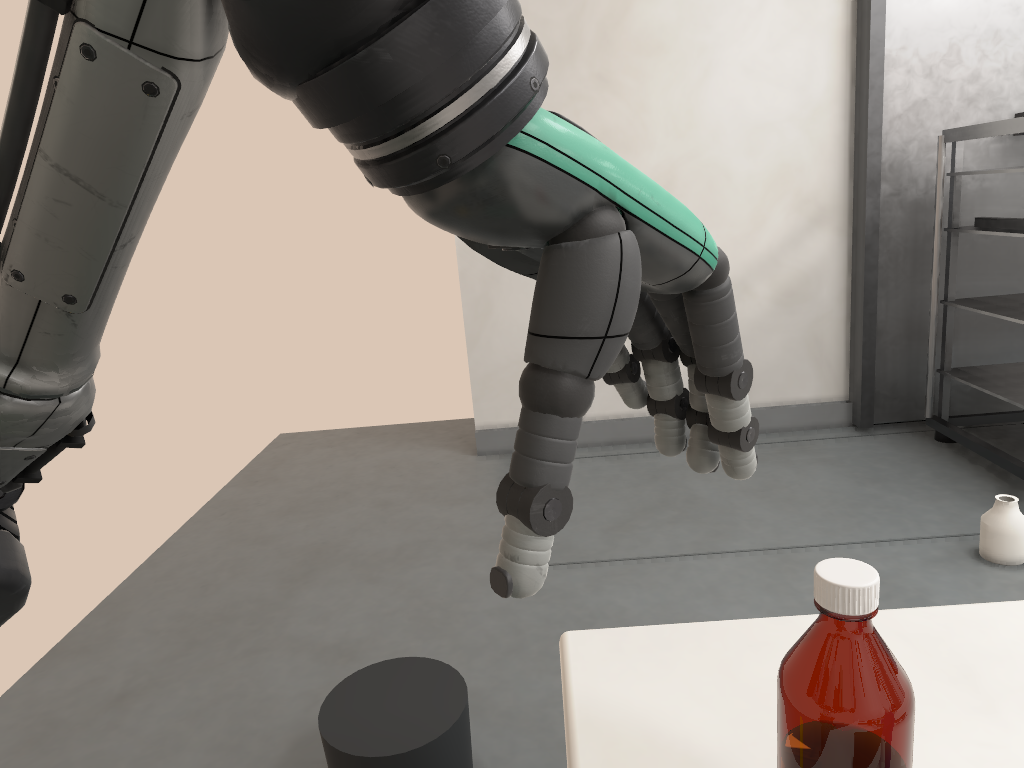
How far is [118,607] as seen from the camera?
95.58 inches

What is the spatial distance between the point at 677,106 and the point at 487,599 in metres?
2.233

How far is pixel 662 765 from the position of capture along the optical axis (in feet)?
1.696

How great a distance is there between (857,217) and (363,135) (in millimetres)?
3493

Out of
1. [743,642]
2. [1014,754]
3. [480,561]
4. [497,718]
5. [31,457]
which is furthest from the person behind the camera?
[480,561]

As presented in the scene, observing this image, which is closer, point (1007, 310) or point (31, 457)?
point (31, 457)

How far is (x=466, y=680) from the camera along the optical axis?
188.8cm

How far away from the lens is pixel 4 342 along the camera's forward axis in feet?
0.794

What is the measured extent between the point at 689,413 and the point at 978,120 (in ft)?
11.621

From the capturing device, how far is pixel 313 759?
166.2 cm

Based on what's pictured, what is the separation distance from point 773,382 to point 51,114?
355.4cm

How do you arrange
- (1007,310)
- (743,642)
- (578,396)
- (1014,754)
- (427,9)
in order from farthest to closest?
1. (1007,310)
2. (743,642)
3. (1014,754)
4. (578,396)
5. (427,9)

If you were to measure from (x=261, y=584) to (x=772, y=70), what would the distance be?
290.0 cm

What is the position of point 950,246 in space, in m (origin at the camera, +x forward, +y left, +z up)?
(3.005, -1.800, 0.565)

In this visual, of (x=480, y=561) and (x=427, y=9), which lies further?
(x=480, y=561)

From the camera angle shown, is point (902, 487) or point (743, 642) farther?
point (902, 487)

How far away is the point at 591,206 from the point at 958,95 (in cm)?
359.5

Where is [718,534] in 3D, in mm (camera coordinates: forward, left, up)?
(2540, -717, -522)

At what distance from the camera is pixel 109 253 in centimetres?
22.1

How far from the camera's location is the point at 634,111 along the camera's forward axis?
319.2 cm

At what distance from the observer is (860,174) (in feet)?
10.391

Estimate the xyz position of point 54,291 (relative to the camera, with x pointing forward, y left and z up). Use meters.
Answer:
(0.228, 0.142, 0.029)

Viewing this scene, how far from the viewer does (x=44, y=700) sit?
1970mm
